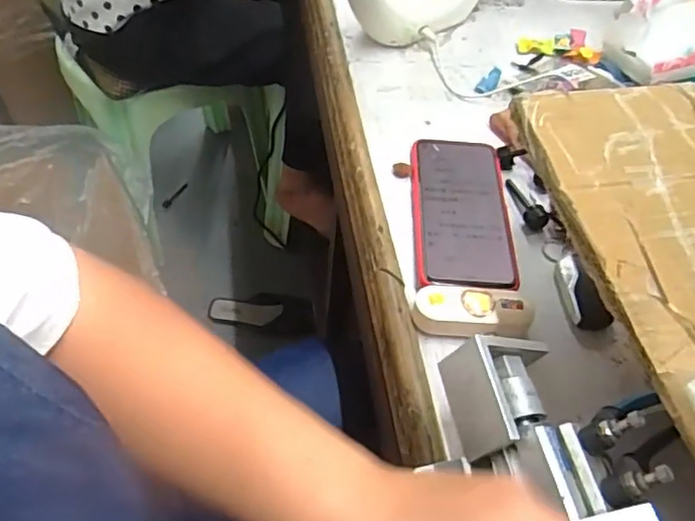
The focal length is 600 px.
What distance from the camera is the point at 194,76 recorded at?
3.054 feet

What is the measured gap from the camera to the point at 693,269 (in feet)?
1.059

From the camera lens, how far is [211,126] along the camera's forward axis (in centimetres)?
153.7

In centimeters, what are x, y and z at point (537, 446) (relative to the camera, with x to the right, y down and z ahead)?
(9.6, 9.4, 30.3)

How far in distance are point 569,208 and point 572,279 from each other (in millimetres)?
141

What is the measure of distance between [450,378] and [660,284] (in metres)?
0.123

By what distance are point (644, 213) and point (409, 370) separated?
0.589ft

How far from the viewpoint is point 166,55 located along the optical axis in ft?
2.973

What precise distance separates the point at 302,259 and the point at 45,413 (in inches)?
41.42

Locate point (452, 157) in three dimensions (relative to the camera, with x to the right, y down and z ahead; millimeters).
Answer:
(93, -92, 534)

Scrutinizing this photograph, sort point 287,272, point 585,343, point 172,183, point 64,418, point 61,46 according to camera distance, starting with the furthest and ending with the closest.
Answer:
point 172,183
point 287,272
point 61,46
point 585,343
point 64,418

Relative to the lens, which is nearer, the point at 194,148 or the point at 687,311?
the point at 687,311

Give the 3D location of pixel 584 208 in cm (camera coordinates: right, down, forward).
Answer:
(13.5, -2.9, 34.1)

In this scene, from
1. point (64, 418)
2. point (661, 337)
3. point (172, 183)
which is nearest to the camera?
point (64, 418)

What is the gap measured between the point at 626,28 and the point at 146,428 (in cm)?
56.7

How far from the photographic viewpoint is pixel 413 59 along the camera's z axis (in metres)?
0.630

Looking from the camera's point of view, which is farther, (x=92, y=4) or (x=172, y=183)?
(x=172, y=183)

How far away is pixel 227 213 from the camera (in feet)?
4.577

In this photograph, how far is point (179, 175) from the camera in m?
1.428

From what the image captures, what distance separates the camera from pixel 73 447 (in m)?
0.244

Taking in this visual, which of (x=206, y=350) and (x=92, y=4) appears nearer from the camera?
(x=206, y=350)

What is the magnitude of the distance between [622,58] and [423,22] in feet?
0.657

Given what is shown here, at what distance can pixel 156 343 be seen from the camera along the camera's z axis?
317 millimetres
